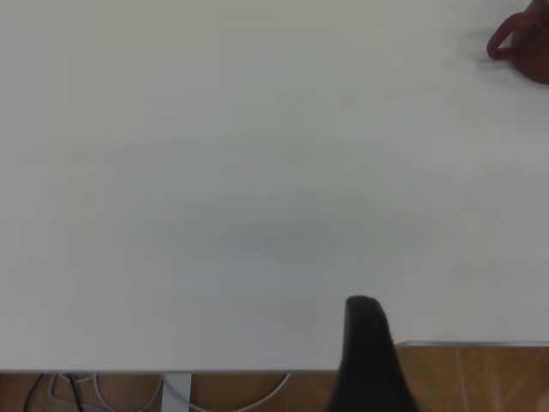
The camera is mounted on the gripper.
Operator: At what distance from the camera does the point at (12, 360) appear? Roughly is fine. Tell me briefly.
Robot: Roughly 45 cm from the viewpoint.
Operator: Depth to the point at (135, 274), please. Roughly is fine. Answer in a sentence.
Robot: Its depth is about 48 cm.
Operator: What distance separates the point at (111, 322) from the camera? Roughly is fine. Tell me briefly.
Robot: 46 cm, roughly.
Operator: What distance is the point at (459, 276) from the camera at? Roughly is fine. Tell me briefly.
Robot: Maybe 48 cm.
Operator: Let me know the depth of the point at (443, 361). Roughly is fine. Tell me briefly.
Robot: Approximately 128 cm.
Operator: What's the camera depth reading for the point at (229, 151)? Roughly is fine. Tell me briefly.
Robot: 54 cm.
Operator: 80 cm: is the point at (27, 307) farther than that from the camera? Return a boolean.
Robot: False
